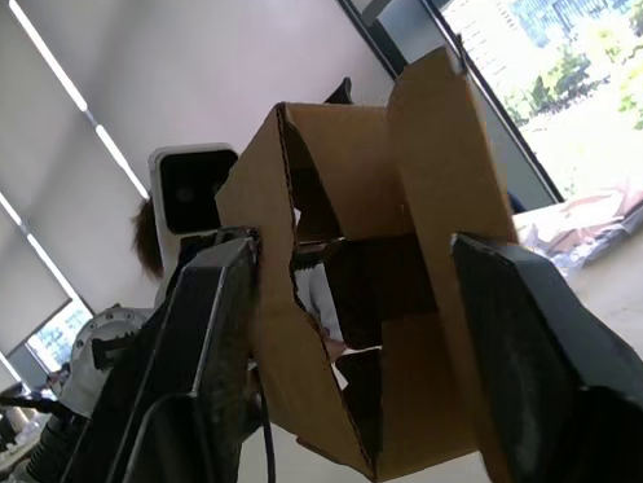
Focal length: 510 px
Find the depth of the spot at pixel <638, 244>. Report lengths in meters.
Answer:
Looks like 0.510 m.
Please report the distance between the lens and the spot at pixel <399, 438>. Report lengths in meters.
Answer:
It's about 0.106 m away.
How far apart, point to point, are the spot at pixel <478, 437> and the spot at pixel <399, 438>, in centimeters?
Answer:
approx 1.8 cm
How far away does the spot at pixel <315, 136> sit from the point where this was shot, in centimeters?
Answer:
Around 11.4 cm.
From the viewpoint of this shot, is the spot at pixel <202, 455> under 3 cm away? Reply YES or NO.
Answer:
NO
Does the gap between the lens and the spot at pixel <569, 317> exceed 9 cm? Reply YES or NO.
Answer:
NO
